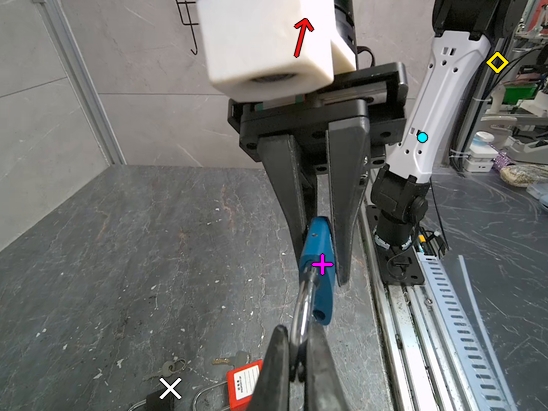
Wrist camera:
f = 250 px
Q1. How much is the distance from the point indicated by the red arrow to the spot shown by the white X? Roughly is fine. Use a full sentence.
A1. Measured point to point, the point indicated by the red arrow and the spot shown by the white X are 39 centimetres apart.

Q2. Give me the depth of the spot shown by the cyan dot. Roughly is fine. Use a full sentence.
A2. The spot shown by the cyan dot sits 36 centimetres from the camera.

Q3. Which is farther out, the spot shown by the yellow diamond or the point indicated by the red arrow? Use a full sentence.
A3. In this photo, of the spot shown by the yellow diamond and the point indicated by the red arrow, the more distant one is the spot shown by the yellow diamond.

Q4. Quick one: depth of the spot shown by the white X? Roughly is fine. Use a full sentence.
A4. The spot shown by the white X sits 33 centimetres from the camera.

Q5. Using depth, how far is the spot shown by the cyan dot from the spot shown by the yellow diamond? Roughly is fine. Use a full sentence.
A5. Between the spot shown by the cyan dot and the spot shown by the yellow diamond, the distance is 39 centimetres.

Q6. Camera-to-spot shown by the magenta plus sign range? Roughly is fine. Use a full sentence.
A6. Looking through the camera, the spot shown by the magenta plus sign is about 12 centimetres away.

